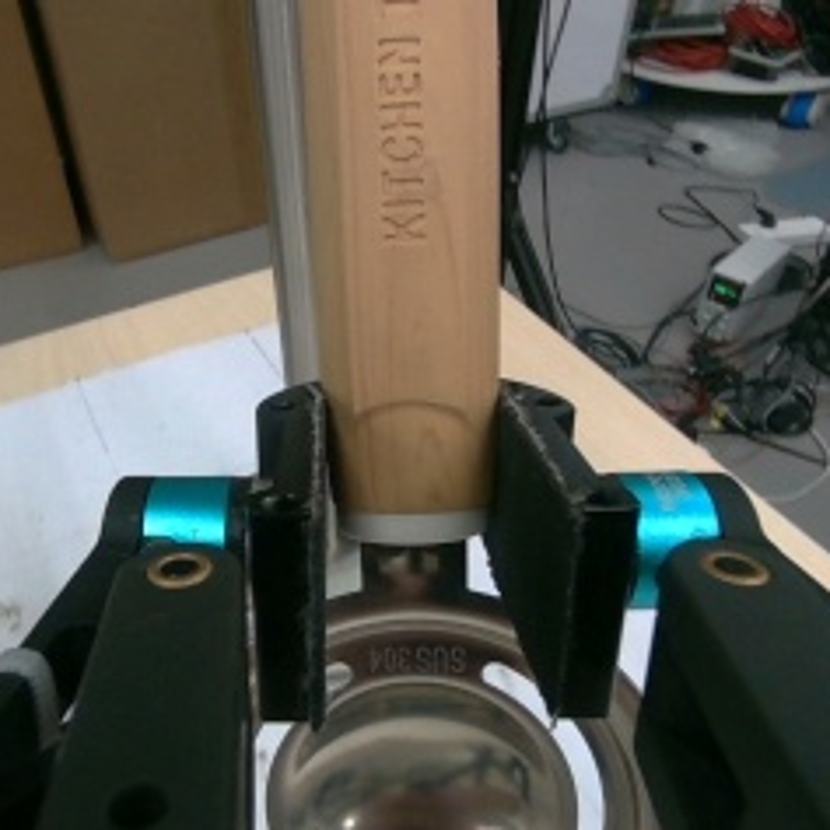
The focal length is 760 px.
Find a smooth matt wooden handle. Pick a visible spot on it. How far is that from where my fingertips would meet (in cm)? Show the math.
Where the fingertips would meet: pixel (388, 464), depth ≈ 11.2 cm
Smooth matt wooden handle: pixel (397, 54), depth ≈ 9.0 cm
Forward = object depth − fingertip depth = 9.0 − 11.2 = -2.2 cm
Right of the fingertips ≈ -0.1 cm
Down from the fingertips ≈ -5.0 cm
Total distance = √(forward² + right² + down²) = √((-2.2)² + (-0.1)² + (-5.0)²) = 5.5 cm
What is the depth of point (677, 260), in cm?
186.5
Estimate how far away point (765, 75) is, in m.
2.370
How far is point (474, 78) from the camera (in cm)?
9.2
